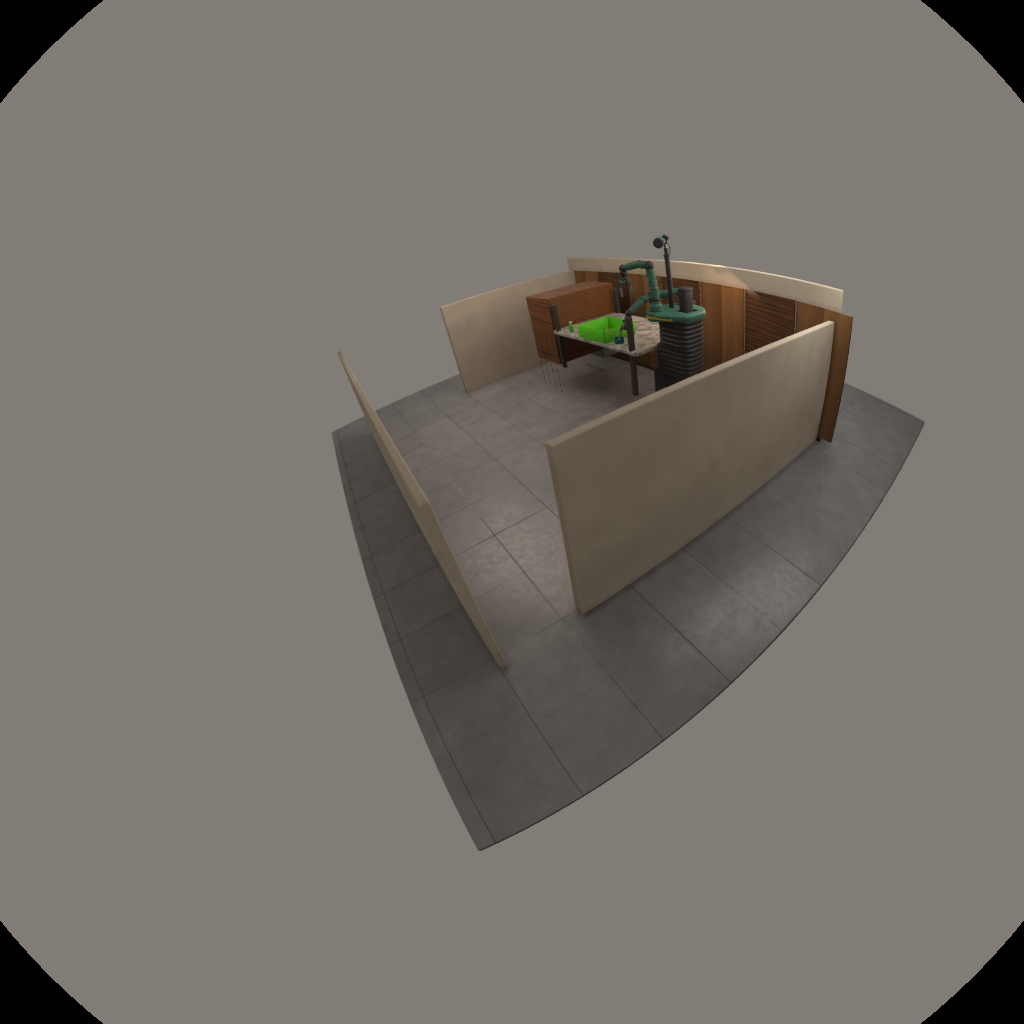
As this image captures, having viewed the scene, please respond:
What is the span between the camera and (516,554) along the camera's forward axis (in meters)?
2.95

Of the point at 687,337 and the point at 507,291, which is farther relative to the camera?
the point at 507,291

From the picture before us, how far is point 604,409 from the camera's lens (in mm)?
4365

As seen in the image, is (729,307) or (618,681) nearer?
(618,681)

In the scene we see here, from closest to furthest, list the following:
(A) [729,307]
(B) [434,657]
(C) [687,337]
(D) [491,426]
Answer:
(B) [434,657], (C) [687,337], (A) [729,307], (D) [491,426]

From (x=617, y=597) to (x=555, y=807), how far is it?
4.445 ft

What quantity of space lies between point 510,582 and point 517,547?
13.41 inches

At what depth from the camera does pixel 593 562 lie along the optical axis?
217.5 centimetres

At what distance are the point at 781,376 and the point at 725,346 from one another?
170.9 cm

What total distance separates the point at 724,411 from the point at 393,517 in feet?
9.71

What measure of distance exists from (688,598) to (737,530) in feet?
2.46

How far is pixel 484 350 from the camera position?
538.9cm

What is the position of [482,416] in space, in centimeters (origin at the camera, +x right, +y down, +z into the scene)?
(-37.3, -120.9, 489.1)

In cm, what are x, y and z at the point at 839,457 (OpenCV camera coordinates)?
(316.7, -52.7, 287.5)

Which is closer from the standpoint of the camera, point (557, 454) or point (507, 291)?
point (557, 454)

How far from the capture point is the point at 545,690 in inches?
81.99

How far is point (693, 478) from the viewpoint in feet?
7.42

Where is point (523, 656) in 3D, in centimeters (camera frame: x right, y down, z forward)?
(7.0, 87.6, 228.6)

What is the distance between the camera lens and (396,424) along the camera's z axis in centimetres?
537.2

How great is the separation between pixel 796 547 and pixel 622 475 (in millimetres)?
1617

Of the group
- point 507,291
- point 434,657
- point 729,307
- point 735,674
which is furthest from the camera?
point 507,291

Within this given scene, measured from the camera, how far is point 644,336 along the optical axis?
141.59 inches

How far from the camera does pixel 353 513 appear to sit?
388.8 centimetres
